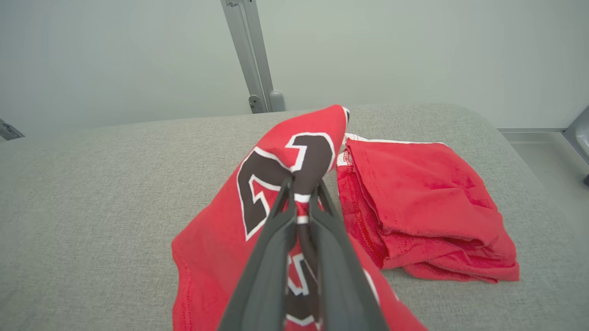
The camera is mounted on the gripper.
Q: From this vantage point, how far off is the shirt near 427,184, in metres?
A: 0.232
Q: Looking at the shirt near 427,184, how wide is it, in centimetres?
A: 15.0
